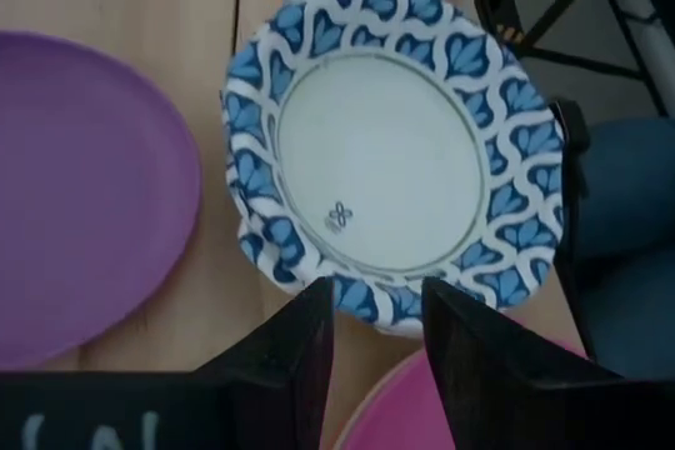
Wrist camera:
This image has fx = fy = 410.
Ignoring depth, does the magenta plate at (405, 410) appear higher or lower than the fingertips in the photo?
lower
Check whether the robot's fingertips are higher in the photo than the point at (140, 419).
yes
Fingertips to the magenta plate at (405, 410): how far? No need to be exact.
5 in
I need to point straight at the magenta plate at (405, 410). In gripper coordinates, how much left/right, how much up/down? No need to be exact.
1 in to the right, then 4 in down
